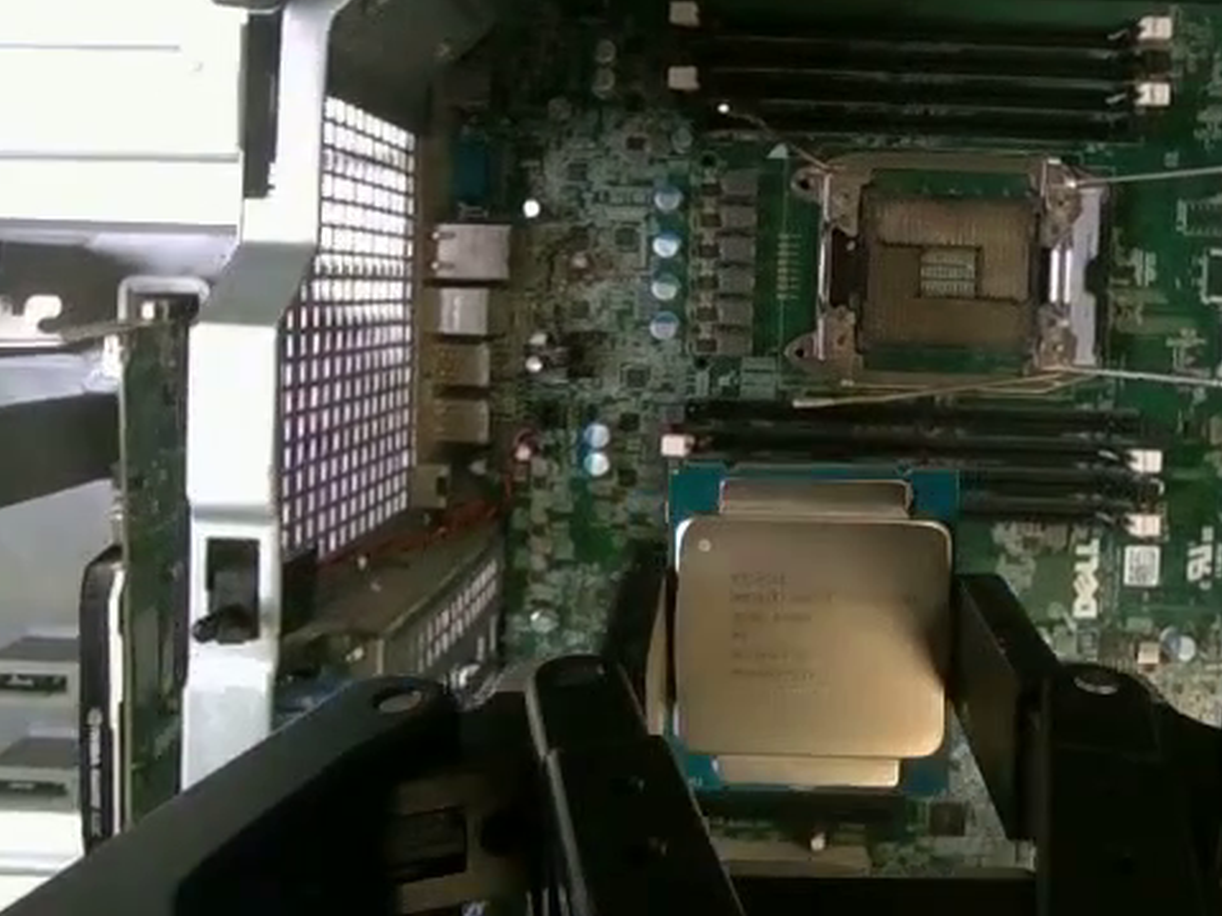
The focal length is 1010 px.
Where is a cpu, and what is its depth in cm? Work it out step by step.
Pixel: (812, 636)
Opposite edges: (795, 788), (804, 469)
Span in pixels = sqrt((804 - 795)^2 + (788 - 469)^2) = 319 px
Real span ≈ 4.4 cm
Depth = focal length * real span / span in pixels = 1010 * 4.4 / 319 = 13.9 cm
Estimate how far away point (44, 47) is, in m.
0.359
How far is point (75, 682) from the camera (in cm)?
33.3
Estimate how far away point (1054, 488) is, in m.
0.330
